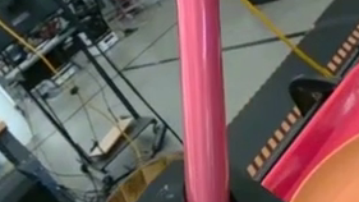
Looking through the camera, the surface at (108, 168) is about 299 centimetres away.
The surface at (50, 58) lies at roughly 283 centimetres from the camera.
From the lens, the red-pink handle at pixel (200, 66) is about 9 centimetres away.
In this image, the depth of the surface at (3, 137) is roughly 245 centimetres.
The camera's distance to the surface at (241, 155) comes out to 235 centimetres.
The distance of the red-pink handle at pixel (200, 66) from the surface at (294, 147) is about 42 centimetres.
